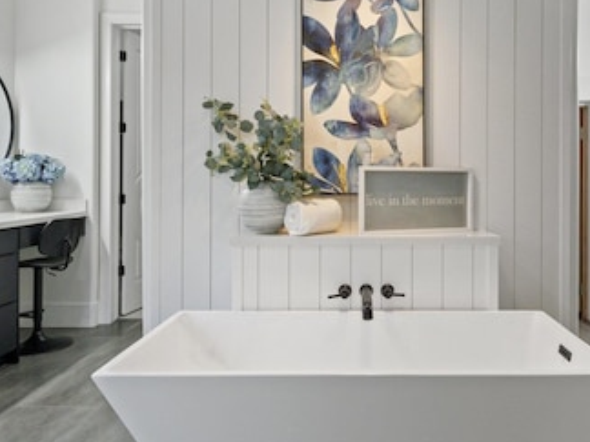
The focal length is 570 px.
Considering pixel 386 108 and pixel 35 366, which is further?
pixel 35 366

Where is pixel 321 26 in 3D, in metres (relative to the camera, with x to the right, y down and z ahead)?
(0.13, -0.95, 2.69)

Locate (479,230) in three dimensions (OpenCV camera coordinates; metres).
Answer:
(0.87, 0.04, 2.59)

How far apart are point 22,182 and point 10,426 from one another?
5.99ft

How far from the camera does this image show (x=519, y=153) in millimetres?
2673

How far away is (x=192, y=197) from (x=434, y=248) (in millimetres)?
1195

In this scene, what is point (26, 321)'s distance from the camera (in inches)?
181

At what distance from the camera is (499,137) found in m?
2.68

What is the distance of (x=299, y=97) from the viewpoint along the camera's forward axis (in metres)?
2.74

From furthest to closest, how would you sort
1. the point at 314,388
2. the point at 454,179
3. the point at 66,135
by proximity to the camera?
the point at 66,135
the point at 454,179
the point at 314,388

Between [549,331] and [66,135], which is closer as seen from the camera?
[549,331]

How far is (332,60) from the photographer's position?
2.70 m

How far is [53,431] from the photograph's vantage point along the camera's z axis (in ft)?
9.11

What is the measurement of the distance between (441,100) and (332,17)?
0.67m

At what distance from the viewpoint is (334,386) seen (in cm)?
161

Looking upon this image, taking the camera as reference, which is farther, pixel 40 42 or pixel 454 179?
pixel 40 42

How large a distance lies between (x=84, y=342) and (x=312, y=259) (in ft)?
7.50

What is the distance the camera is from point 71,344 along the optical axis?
405cm

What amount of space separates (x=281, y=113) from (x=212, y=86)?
1.18 feet

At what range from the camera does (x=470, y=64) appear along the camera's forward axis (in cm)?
266

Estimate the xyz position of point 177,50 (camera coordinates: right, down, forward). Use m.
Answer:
(-0.56, -0.84, 2.77)

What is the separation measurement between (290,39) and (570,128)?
1455 mm

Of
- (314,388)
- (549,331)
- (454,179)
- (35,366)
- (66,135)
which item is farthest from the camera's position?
(66,135)
